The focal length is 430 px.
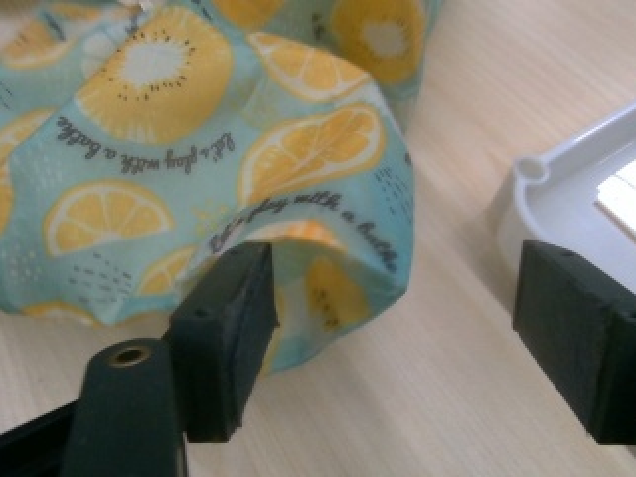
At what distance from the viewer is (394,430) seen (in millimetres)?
164

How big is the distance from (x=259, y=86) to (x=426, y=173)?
0.100 metres

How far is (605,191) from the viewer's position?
0.218 metres

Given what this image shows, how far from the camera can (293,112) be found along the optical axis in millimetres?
159

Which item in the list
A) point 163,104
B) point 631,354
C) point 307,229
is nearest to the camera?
point 631,354

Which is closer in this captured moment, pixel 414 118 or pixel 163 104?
pixel 163 104

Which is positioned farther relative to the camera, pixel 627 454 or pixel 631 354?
pixel 627 454

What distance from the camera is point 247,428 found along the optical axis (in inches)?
6.44

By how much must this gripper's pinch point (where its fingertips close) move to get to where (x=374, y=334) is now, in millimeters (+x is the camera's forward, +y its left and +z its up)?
(70, -6, -34)

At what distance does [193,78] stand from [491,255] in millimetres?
148

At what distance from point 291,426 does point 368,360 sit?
3.9 centimetres

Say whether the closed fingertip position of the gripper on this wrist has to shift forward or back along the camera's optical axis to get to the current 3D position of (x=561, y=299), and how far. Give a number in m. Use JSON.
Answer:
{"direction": "back", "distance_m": 0.031}

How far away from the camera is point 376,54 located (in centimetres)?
20.1

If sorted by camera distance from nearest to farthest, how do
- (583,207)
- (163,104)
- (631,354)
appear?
(631,354) < (163,104) < (583,207)

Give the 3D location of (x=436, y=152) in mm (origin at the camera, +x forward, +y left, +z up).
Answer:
(227, -63, 46)

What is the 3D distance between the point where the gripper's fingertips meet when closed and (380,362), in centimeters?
7.8

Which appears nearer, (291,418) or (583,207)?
(291,418)

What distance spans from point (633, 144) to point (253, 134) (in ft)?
0.719

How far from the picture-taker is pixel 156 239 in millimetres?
157

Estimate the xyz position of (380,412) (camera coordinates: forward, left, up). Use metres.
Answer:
(0.167, -0.025, -0.068)

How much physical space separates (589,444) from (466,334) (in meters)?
0.063

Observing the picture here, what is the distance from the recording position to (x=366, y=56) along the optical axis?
20.4 cm

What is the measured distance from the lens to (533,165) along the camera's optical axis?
0.175 metres

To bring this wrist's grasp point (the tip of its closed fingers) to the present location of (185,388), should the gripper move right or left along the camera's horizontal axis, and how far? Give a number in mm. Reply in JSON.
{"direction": "left", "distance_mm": 39}

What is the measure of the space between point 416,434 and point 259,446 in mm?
59

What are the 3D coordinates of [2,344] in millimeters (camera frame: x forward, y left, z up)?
(176, 121, -41)

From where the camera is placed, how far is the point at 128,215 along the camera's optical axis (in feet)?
0.517
